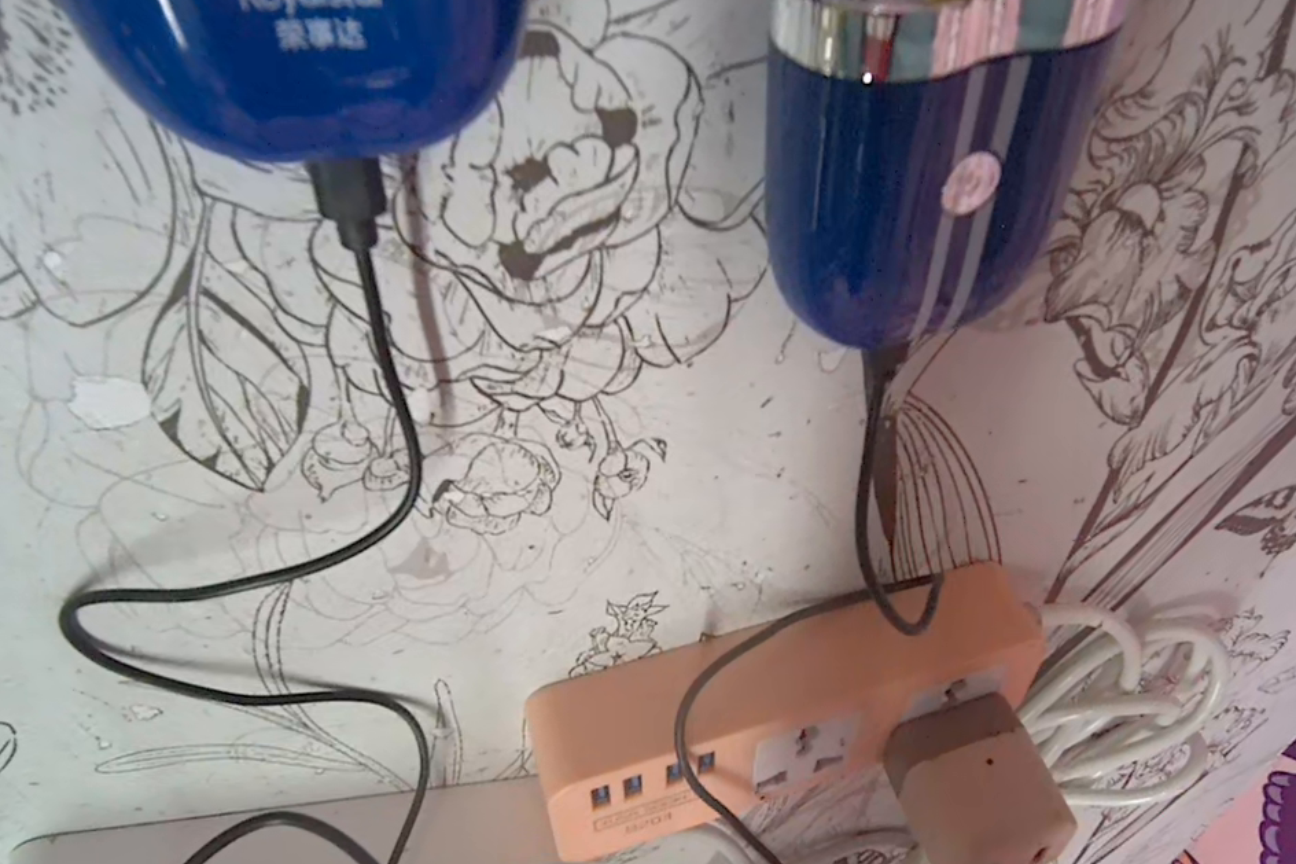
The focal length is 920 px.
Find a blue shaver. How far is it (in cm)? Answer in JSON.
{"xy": [947, 10], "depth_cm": 13.1}
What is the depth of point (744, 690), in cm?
27.1
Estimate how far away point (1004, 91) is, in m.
0.140
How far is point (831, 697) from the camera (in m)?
0.273
